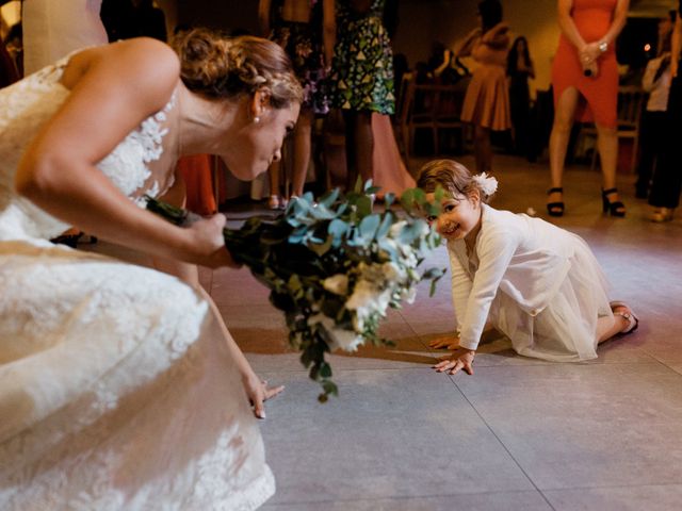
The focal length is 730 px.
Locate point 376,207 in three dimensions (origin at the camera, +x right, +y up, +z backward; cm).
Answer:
(27, 36, -542)

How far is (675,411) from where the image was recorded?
2.21 meters

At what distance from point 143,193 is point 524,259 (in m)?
1.50

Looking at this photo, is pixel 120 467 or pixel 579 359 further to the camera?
pixel 579 359

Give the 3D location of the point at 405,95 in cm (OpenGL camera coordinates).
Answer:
(76, 189, -855)

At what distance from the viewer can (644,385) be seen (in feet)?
7.89

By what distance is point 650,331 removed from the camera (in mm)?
2949

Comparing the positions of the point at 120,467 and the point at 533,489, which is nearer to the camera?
the point at 120,467

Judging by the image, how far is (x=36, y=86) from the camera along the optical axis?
152cm

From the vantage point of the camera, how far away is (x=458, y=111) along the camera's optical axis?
10.9 metres

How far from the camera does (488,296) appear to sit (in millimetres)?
2471

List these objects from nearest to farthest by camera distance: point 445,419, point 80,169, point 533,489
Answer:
point 80,169 < point 533,489 < point 445,419

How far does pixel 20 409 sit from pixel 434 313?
215 cm

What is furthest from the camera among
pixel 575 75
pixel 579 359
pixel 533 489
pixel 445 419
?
pixel 575 75

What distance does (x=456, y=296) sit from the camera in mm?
2703

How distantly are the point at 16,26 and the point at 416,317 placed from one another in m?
3.63

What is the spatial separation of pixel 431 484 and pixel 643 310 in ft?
6.07

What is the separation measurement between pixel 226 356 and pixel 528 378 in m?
1.35

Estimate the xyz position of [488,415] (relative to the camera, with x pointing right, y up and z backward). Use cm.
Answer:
(44, -48, -217)

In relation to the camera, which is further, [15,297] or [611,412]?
[611,412]

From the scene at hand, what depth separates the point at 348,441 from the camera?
1995mm

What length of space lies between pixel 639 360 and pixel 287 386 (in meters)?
1.29

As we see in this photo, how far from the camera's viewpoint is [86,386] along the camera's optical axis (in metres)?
1.29
